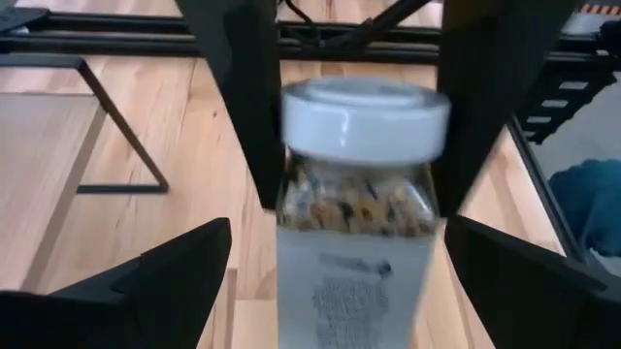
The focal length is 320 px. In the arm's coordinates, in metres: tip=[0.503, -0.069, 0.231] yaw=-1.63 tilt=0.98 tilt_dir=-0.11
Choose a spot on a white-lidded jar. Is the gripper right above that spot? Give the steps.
White-lidded jar: at (361, 194)
Where the gripper would land: (342, 232)
Error right in the image ≈ -0.002 m
Error up in the image ≈ -0.008 m, ignoring height (the point only appears above the landing spot because of the viewpoint)
Image right, in the arm's axes = (cos(yaw), sin(yaw)) = (cos(-1.63), sin(-1.63)) = (-0.059, -0.998)
Image up, in the arm's axes = (-sin(yaw), cos(yaw)) = (0.998, -0.059)
Move = error right * image right + error up * image up = -0.002 * (-0.059, -0.998) + (-0.008) * (0.998, -0.059) = (-0.008, 0.002) m
Goal = tip + move = (0.503, -0.069) + (-0.008, 0.002) = (0.495, -0.067) m
Distance to move = sqrt((-0.008)^2 + 0.002^2) = 0.008 m
Lined up (within 0.02 m)? 0.008 < 0.02, so yes
